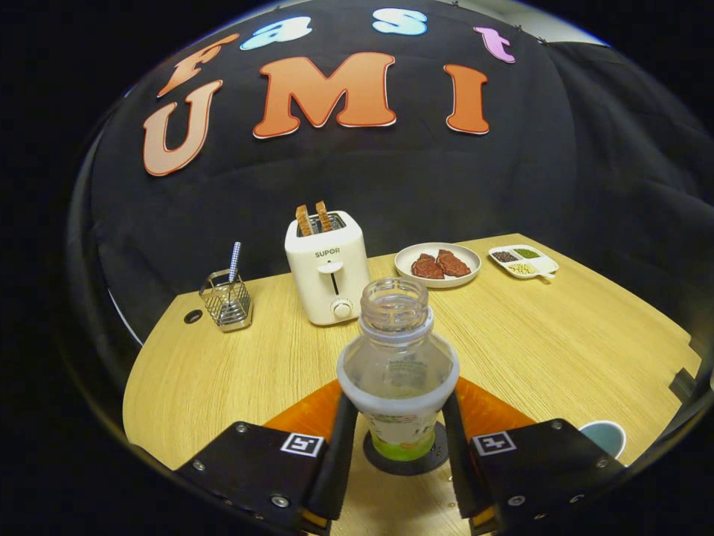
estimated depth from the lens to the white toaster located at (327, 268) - 345 mm
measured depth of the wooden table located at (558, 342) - 273 mm
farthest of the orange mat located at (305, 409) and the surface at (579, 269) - The surface at (579, 269)
